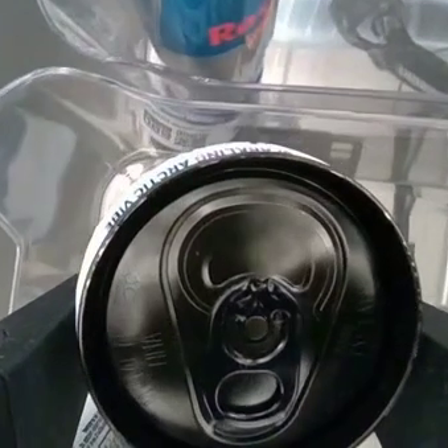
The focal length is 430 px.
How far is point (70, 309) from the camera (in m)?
0.080
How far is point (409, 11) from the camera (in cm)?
21.5
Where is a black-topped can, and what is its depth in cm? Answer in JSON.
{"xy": [249, 288], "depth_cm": 6.9}
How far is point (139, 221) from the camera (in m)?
0.068
